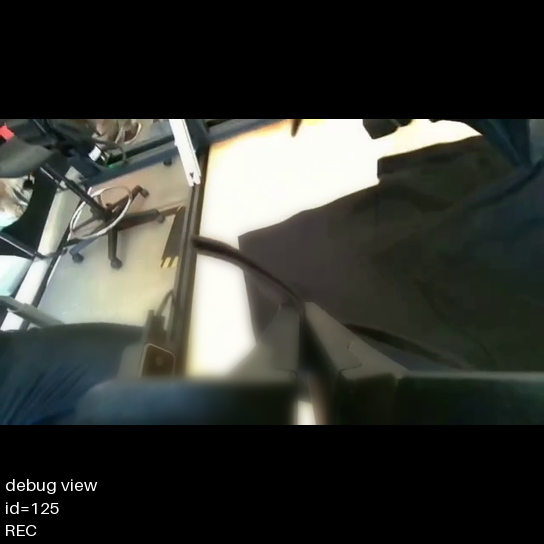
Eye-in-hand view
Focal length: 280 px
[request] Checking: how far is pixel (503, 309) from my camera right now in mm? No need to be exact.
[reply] 225 mm
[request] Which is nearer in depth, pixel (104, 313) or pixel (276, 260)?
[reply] pixel (276, 260)
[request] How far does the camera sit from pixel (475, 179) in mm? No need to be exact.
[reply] 293 mm
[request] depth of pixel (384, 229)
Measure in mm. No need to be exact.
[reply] 298 mm
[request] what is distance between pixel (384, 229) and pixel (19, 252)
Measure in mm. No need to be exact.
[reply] 2442 mm
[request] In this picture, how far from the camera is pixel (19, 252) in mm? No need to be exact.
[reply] 1883 mm
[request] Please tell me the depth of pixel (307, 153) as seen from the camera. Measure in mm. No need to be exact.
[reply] 411 mm
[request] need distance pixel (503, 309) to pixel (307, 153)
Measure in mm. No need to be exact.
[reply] 311 mm
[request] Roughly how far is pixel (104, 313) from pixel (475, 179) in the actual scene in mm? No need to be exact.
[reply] 1715 mm
